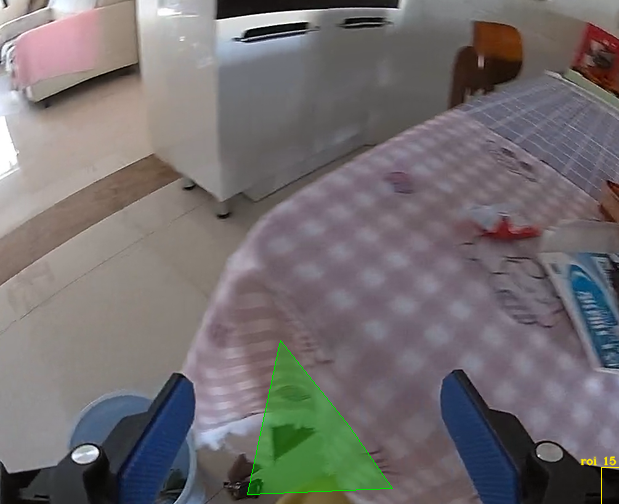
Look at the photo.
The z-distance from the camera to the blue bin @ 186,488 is 48.7 cm.
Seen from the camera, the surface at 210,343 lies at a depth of 25.7 cm.
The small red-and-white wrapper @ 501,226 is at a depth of 25.0 cm.
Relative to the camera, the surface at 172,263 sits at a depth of 114.1 cm.
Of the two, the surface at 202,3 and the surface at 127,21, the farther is the surface at 127,21.
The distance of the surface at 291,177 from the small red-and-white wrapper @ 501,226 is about 127.0 cm.
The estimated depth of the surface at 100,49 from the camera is 199.5 cm.
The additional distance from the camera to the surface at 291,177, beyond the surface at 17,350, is 62.8 cm.
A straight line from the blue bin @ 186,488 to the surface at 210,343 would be 39.8 cm long.
